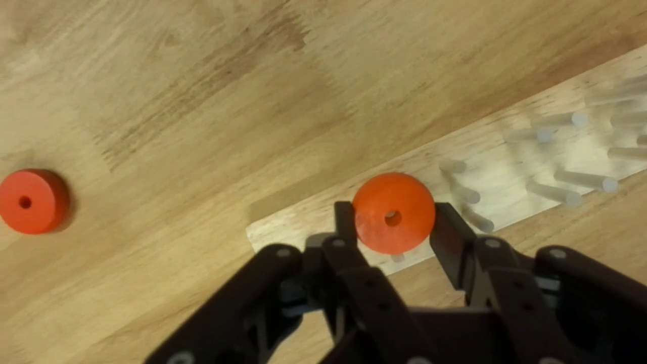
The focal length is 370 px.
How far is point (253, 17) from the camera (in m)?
0.196
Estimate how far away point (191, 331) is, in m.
0.086
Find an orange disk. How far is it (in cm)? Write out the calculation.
Position in the image: (394, 194)
Endpoints: (389, 173), (400, 254)
Apparent span = sqrt((400 - 389)**2 + (254 - 173)**2) = 82 px
Physical span ~ 3.6 cm
Depth = focal length * physical span / apparent span = 370 * 3.6 / 82 = 16.2 cm
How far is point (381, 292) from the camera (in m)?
0.094
